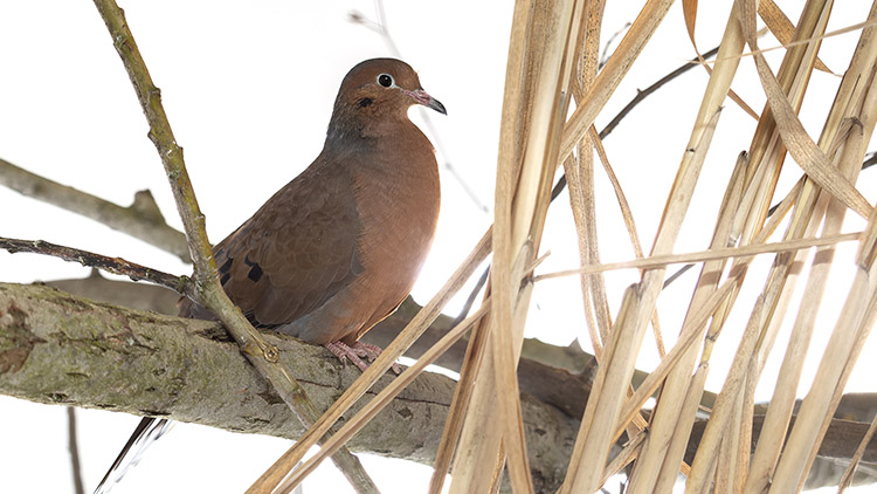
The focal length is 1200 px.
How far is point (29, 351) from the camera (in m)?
0.820
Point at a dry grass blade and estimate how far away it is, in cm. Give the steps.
Position in the image: (709, 255)
Edges: (533, 279), (861, 234)
Apparent size = sqrt((861 - 533)^2 + (279 - 234)^2) = 331 px
Actual size ≈ 17.5 cm
Distance = focal length * actual size / apparent size = 1200 * 17.5 / 331 = 63.4 cm
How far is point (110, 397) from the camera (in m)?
0.886
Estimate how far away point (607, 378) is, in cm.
64.4
